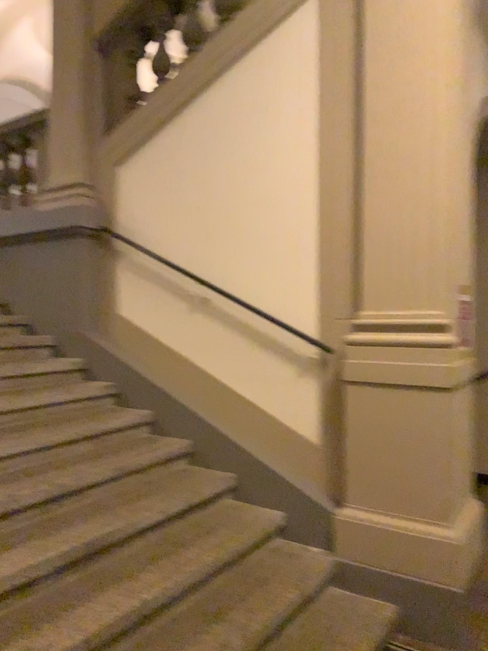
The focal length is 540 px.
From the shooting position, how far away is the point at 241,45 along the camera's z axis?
3.23 meters

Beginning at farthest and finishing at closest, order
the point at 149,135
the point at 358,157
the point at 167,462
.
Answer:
the point at 149,135 > the point at 167,462 > the point at 358,157

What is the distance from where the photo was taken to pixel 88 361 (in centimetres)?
376

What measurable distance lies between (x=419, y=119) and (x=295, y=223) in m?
0.84

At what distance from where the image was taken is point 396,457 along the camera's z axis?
8.51ft

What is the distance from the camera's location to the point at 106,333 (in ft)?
12.6

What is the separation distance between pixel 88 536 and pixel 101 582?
0.79 ft

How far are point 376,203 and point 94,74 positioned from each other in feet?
8.14

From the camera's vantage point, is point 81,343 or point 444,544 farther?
point 81,343

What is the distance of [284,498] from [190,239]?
5.54 feet

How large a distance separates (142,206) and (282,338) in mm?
1433

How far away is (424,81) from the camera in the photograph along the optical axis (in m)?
2.59

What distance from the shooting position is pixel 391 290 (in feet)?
8.83

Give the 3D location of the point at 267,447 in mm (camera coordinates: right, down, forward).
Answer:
(138, 745, 3127)

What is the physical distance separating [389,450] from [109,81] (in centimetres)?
318

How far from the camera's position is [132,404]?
3.53m

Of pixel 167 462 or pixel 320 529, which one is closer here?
pixel 320 529

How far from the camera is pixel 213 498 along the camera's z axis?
292 cm

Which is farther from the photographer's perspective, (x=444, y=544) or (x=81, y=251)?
(x=81, y=251)

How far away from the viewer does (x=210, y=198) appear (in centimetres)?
341

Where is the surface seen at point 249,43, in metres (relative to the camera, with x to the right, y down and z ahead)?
(0.04, -1.63, 3.20)

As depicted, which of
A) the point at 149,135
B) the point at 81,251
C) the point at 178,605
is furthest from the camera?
the point at 81,251

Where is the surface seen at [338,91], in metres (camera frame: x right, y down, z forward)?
(0.50, -1.19, 2.85)
